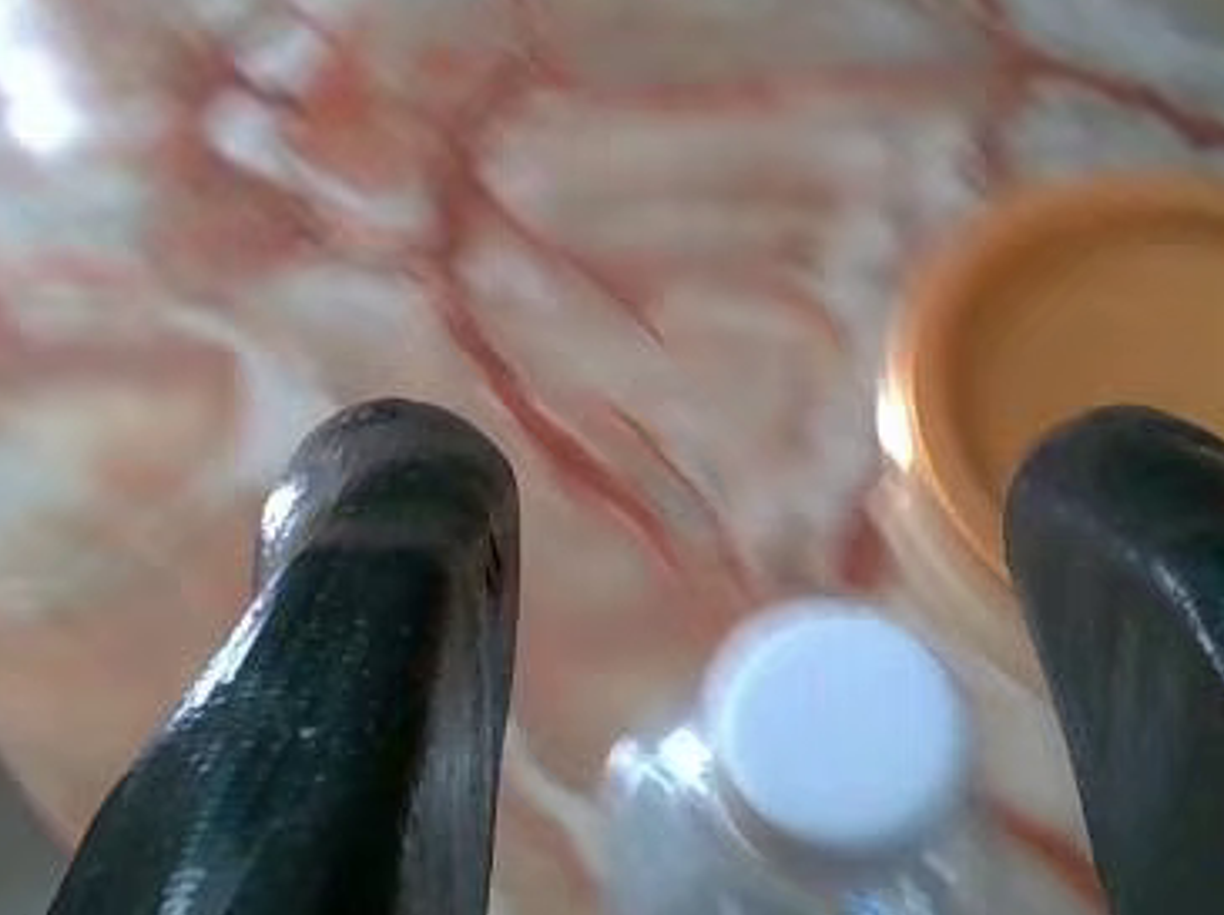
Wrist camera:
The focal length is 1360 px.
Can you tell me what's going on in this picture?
Two dark gripper fingers reach over a marbled surface, with a white-capped clear bottle between them and a round orange object at the right.
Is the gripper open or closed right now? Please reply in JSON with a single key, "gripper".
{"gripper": "open"}
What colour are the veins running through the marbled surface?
Reddish brown
Give the 3D distance separating the item at column 836, row 725 and the item at column 1198, row 370. Round it.
18cm.
Which is further off, the item at column 1198, row 370 or the item at column 836, row 725?
The item at column 1198, row 370.
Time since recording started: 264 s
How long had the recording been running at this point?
264 seconds
